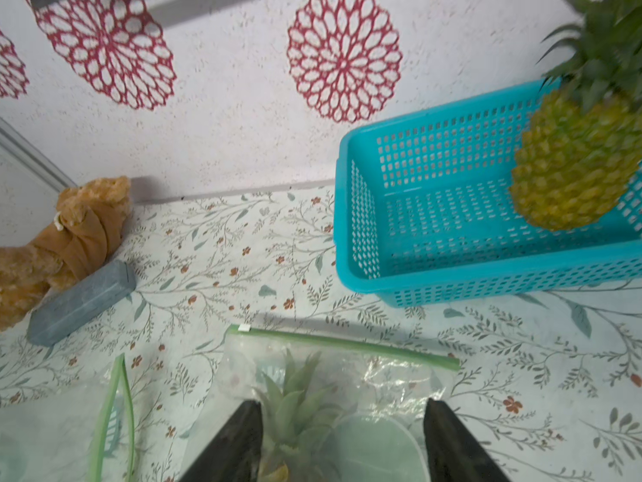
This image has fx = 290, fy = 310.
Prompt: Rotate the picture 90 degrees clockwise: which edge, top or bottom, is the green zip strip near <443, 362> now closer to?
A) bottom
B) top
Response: A

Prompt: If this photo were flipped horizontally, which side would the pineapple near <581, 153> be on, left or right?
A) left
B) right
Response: A

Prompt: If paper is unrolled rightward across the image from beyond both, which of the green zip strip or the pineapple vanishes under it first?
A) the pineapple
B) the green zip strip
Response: B

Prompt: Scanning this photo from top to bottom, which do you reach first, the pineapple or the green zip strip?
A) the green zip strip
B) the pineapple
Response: B

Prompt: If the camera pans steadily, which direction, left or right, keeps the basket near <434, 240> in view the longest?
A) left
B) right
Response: B

